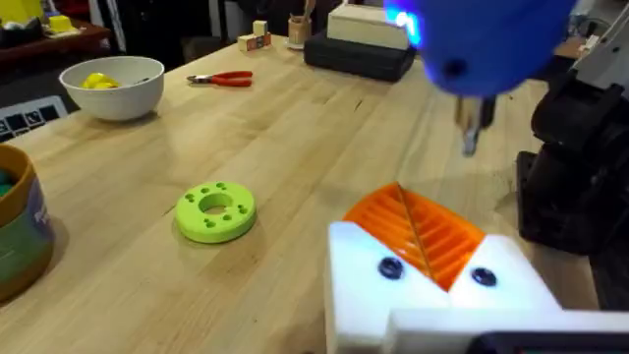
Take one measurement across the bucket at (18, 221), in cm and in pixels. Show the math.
Actual size ≈ 12.2 cm
Edge pixels: (27, 154), (27, 287)
Size in the image = 287 − 154 = 133 px
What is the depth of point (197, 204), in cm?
40.2
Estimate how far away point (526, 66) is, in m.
0.089
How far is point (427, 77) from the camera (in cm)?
82.7
